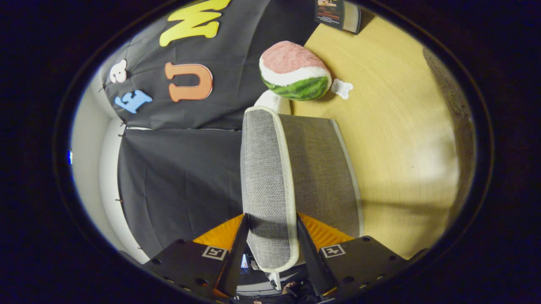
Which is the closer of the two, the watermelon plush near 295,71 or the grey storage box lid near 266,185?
the grey storage box lid
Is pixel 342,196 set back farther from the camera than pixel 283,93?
no
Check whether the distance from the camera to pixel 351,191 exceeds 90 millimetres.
yes
